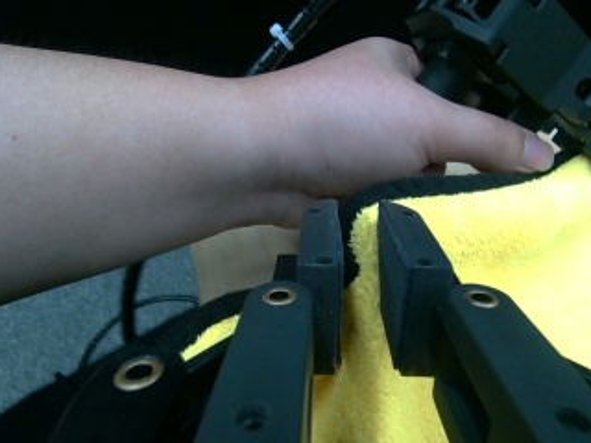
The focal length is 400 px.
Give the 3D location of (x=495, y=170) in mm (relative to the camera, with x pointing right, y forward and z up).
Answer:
(90, 174, 23)

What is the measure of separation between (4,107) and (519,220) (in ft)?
0.635

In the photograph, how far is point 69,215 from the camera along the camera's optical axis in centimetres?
15.0

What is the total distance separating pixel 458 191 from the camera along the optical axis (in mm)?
156

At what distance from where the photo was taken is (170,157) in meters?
0.153

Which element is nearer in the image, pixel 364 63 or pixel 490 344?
pixel 490 344

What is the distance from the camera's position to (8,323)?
3.203ft

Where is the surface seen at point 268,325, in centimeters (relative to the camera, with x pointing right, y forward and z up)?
(-0.4, 6.6, -1.7)

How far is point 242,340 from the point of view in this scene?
6.3 centimetres

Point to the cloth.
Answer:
(532, 268)

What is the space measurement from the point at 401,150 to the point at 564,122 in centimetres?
8.6

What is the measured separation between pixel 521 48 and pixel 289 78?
0.321 ft

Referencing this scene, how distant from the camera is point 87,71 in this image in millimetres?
151

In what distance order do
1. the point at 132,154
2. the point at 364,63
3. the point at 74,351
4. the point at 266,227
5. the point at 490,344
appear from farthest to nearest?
the point at 74,351, the point at 266,227, the point at 364,63, the point at 132,154, the point at 490,344

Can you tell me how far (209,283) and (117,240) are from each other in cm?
11.2

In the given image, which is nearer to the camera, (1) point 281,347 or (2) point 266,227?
(1) point 281,347

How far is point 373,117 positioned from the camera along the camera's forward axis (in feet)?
0.528

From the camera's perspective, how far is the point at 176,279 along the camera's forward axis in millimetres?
1071
